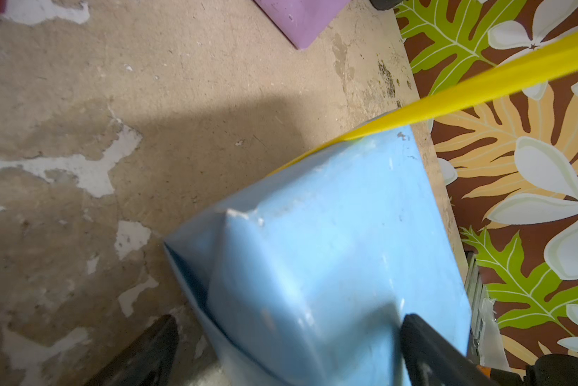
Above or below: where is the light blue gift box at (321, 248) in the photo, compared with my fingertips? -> above
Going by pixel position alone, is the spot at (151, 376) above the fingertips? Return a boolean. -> false
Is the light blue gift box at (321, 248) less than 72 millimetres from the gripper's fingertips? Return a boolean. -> true
